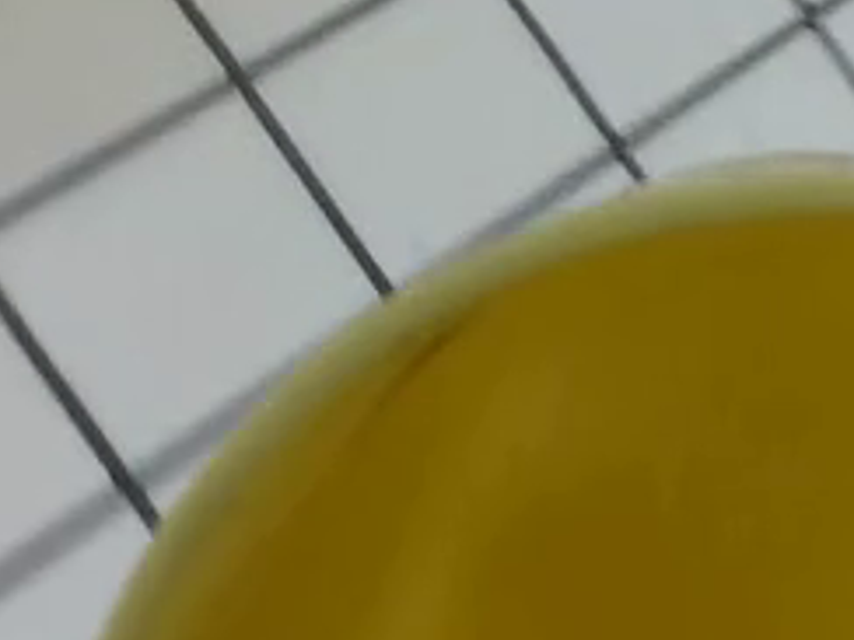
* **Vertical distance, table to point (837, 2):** 0 inches
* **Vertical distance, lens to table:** 12 inches
